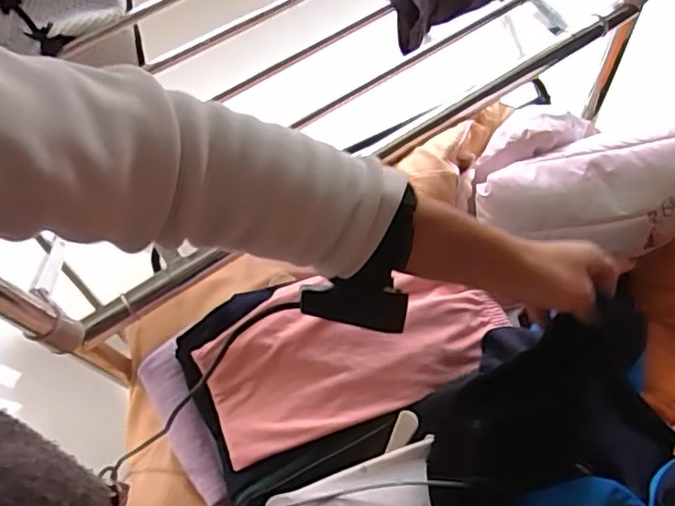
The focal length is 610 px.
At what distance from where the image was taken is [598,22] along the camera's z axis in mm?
930

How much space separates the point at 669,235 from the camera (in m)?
0.811

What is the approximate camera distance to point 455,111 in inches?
34.10

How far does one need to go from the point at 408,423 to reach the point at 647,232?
0.436 meters

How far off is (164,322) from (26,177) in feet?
2.343

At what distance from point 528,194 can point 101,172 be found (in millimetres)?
608

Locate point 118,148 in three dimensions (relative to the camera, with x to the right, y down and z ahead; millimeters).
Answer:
(-91, -44, 276)

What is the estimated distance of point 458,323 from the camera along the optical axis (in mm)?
692

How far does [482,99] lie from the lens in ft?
2.903

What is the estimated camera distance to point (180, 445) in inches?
29.06

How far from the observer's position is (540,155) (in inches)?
31.77

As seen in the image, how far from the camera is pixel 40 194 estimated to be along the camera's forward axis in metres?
0.264

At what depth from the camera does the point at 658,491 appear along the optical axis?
2.026ft

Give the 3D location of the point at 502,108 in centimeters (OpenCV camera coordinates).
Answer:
(27.1, -23.6, 97.8)

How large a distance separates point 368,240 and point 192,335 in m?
0.435

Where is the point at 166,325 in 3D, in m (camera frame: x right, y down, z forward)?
(-0.247, 0.109, 0.944)

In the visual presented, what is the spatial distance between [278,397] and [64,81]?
19.06 inches

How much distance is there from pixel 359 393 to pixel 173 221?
0.387 metres
